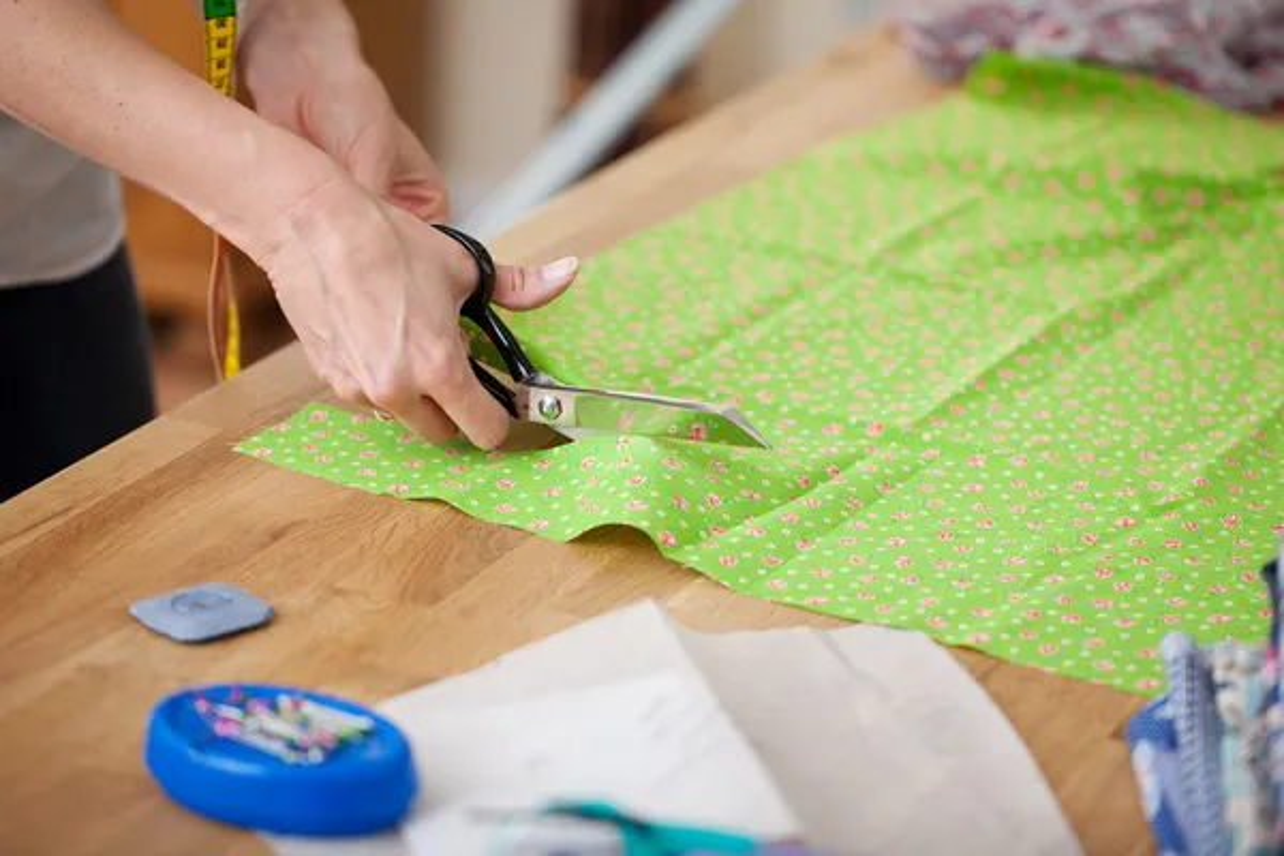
depth of the scissors @ (576, 399)
About 4.3 feet from the camera.

